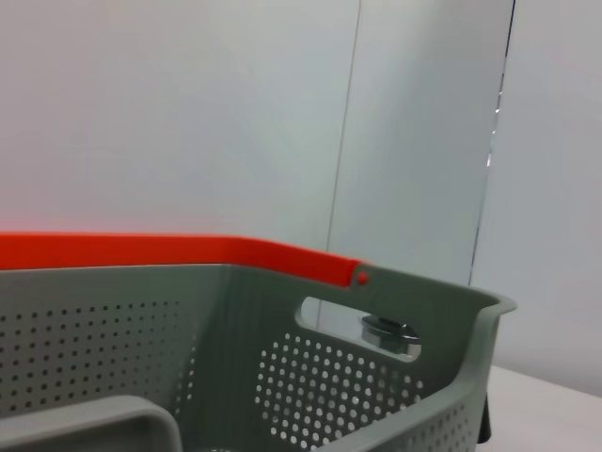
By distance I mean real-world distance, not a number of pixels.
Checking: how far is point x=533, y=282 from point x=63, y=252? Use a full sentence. Measured point to point, point x=533, y=282 and point x=63, y=252 are 72.8 cm apart.
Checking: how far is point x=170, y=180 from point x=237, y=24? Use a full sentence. Measured point to point, point x=170, y=180 and point x=237, y=24 are 14.5 cm apart.
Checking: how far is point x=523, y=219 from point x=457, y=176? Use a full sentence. Measured point to point, point x=523, y=219 and point x=457, y=176 are 13.4 cm apart.
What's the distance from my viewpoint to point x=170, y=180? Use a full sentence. The estimated depth of point x=170, y=180 from the camera is 46.0 cm.
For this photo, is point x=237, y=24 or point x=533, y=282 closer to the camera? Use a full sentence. Between point x=237, y=24 and point x=533, y=282, the one more in the foreground is point x=237, y=24.
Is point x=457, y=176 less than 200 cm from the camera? Yes.
